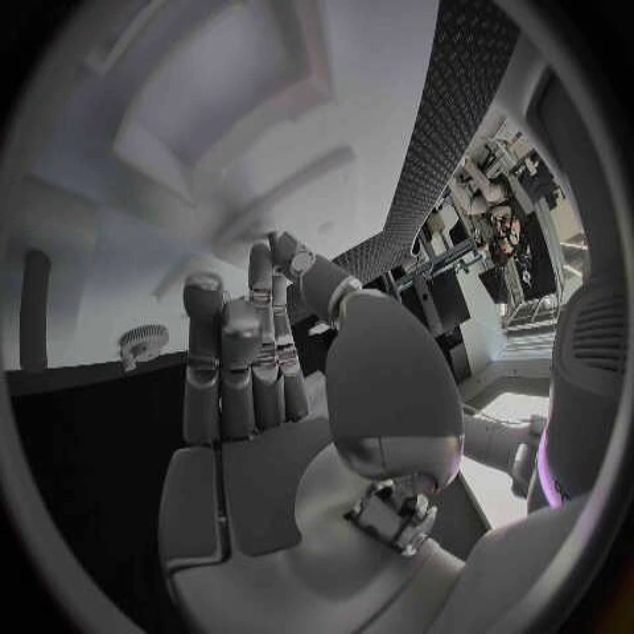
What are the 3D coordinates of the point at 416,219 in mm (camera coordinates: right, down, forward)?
(186, -137, 266)

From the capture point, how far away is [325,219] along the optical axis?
5.77 inches

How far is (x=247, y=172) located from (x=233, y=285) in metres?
0.111

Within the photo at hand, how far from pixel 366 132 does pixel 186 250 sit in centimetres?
13.4

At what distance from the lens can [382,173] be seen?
0.126 metres

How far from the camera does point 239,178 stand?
3.16 inches

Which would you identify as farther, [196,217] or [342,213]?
[342,213]

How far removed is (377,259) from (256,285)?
0.352 meters

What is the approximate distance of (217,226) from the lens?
0.101 meters

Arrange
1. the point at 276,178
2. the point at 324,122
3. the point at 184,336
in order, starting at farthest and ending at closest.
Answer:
the point at 184,336 → the point at 276,178 → the point at 324,122

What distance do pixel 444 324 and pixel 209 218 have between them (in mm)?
1295

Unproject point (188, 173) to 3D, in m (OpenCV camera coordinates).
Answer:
(-0.059, -0.055, 0.062)

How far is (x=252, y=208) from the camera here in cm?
10.2

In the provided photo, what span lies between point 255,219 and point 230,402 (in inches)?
3.51

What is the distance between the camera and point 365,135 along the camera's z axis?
86 millimetres

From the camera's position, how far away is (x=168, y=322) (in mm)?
167

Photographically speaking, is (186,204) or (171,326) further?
(171,326)

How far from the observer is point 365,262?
0.368m

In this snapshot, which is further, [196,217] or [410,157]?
[410,157]

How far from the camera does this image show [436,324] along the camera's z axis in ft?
3.254

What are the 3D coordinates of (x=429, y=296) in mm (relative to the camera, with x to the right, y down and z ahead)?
(765, -103, 1004)

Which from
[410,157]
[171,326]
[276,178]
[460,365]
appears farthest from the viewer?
[460,365]

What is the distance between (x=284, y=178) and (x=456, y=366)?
3832 millimetres
